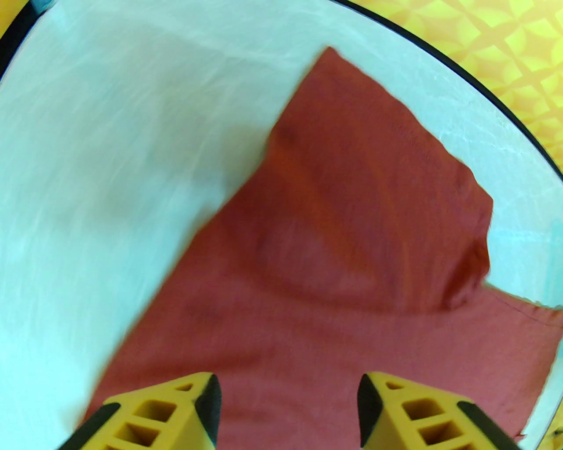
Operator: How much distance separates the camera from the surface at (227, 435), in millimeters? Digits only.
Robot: 159
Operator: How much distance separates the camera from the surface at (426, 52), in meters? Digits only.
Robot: 0.208
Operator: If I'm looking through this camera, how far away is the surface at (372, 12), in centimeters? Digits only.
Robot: 19.5
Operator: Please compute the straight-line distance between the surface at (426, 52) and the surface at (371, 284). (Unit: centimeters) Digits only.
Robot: 21.9
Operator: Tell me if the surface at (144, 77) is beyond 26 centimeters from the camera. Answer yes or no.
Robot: No.
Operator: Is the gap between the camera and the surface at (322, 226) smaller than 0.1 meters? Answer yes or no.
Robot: No.
